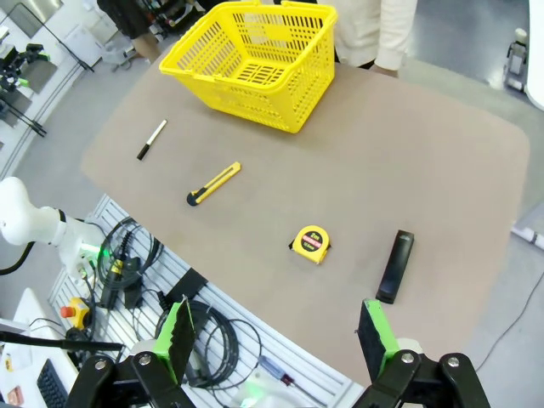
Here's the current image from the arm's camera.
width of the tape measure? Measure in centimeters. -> About 6.1 centimetres.
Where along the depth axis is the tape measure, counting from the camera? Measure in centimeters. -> About 53.4 centimetres.
